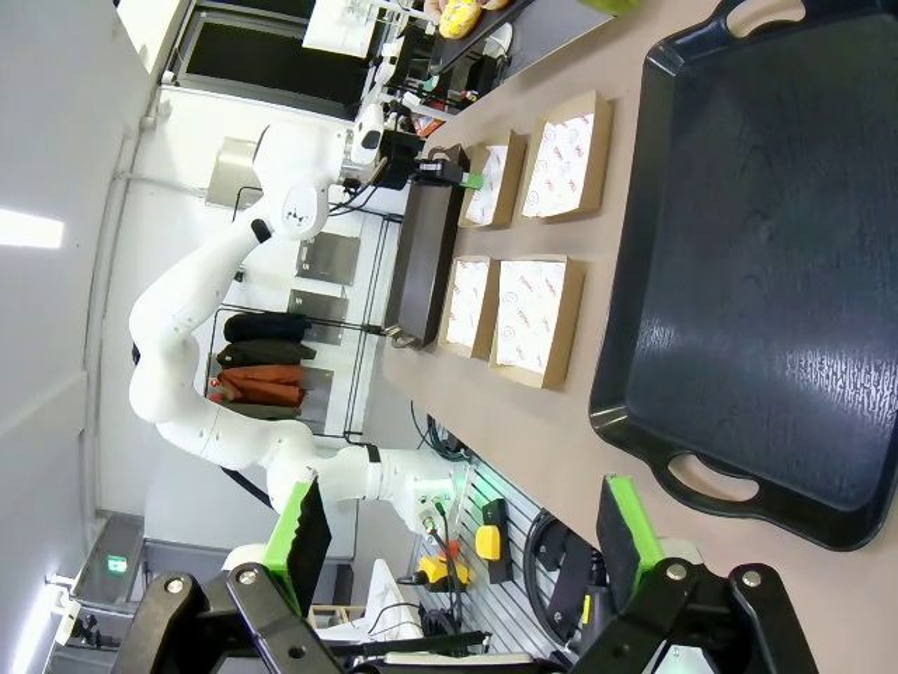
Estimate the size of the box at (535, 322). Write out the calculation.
True size ≈ 15.0 cm
Endpoints: (528, 385), (544, 255)
Size in the image = √((544 - 528)² + (385 - 255)²) = 131 px
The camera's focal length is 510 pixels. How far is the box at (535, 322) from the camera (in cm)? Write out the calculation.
Distance from the camera = focal length × true size / size in the image = 510 × 15.0 / 131 = 58.4 cm
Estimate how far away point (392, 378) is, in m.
1.114
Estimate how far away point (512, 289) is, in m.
0.624
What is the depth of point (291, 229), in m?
0.726
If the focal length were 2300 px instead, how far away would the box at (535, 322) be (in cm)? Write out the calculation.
Distance from the camera = focal length × true size / size in the image = 2300 × 15.0 / 131 = 263.4 cm
